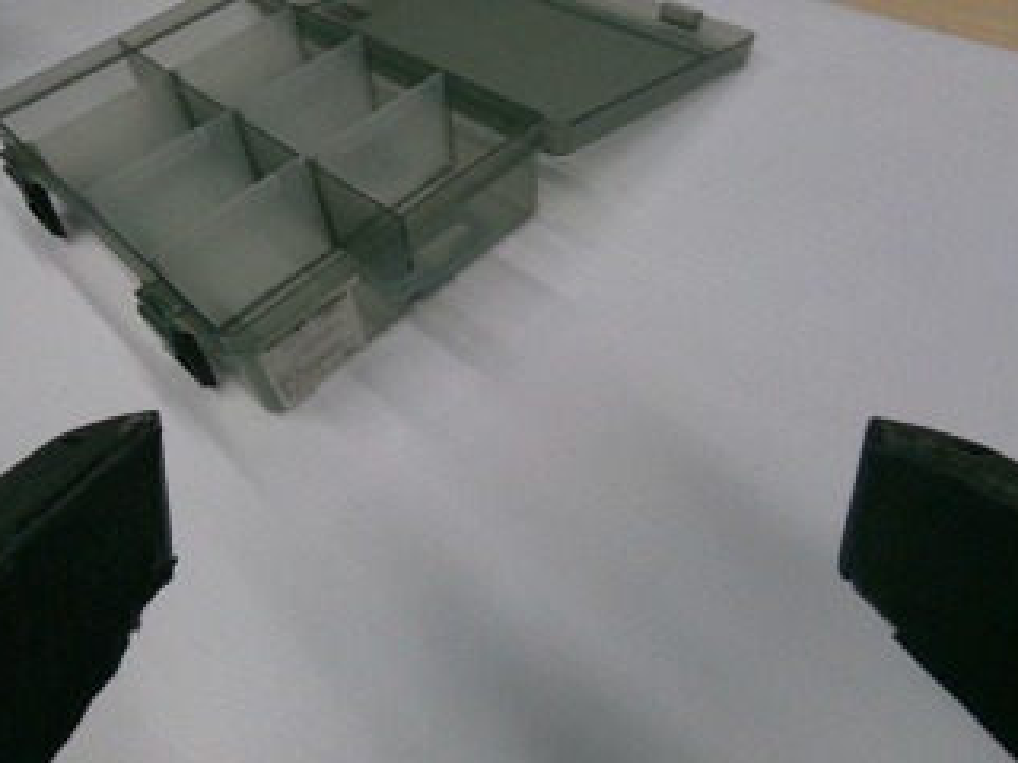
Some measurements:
I'd like the distance from the camera to the box. [mm] Leave out the unit.
249

I'm wondering how far the label at (326, 341) is from the box at (399, 112). [mm] Leave out the unit.
93

how big is the label at (326, 341) lengthwise
[mm] Leave out the unit.
34

For this image, determine the depth of the label at (326, 341). [mm] Leave out the unit.
216

